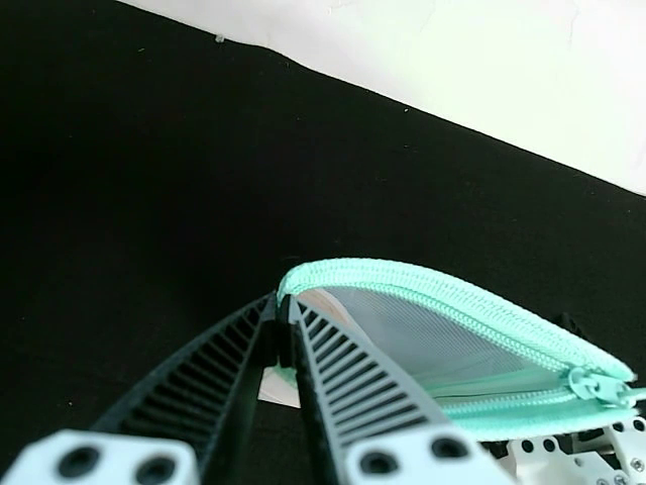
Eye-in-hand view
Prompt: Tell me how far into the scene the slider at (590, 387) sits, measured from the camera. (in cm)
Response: 15

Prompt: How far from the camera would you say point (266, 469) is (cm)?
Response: 24

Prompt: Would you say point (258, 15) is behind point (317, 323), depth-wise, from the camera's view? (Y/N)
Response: Y.

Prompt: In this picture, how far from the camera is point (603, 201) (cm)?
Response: 27

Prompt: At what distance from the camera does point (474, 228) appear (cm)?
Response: 27

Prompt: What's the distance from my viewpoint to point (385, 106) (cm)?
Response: 26

